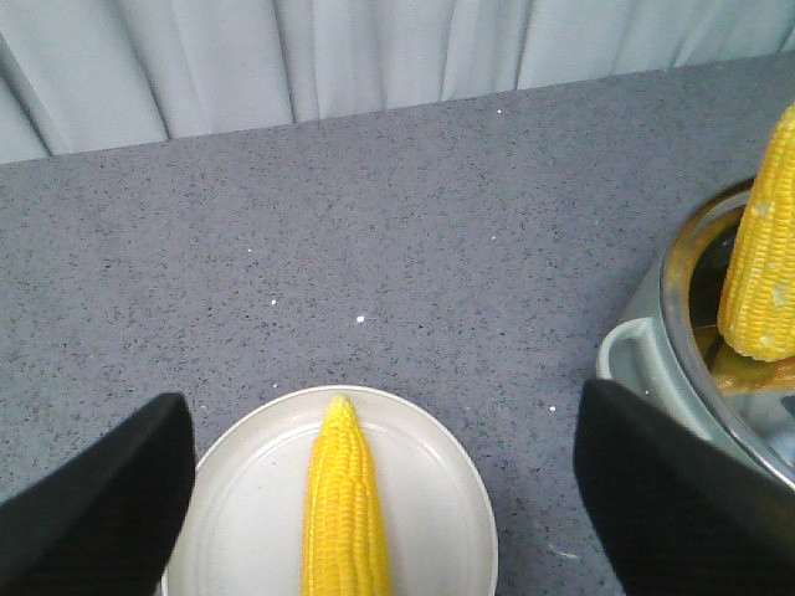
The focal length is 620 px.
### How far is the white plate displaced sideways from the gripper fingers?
From here, 8.3 cm left.

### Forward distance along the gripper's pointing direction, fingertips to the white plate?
Roughly 19.4 cm.

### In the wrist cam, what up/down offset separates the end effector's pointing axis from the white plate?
22.3 cm down relative to the gripper axis.

